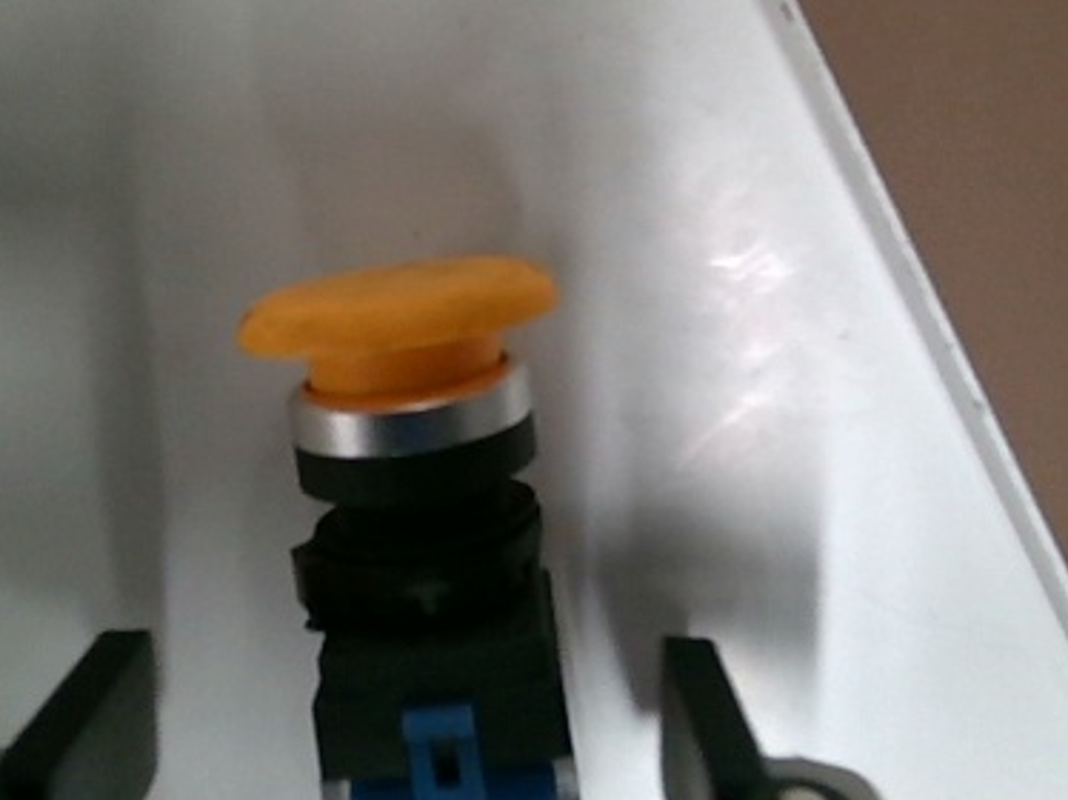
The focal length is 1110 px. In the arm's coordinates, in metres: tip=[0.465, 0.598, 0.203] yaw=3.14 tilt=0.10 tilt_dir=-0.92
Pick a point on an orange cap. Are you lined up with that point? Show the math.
Orange cap: at (409, 332)
Going straight down, the gripper lands at: (416, 684)
Error right in the picture ≈ 0.004 m
Error up in the picture ≈ 0.055 m
Picture right, in the arm's axes = (cos(yaw), sin(yaw)) = (cos(3.14), sin(3.14)) = (-1.000, 0.002)
Picture up, in the arm's axes = (-sin(yaw), cos(yaw)) = (-0.002, -1.000)
Move = error right × picture right + error up × picture up = 0.004 × (-1.000, 0.002) + 0.055 × (-0.002, -1.000) = (-0.004, -0.055) m
New position = tip + move = (0.465, 0.598) + (-0.004, -0.055) = (0.461, 0.543) m
Distance to move = √((-0.004)² + (-0.055)²) = 0.055 m
Lined up (within 0.02 m)? 0.055 ≥ 0.02, so no
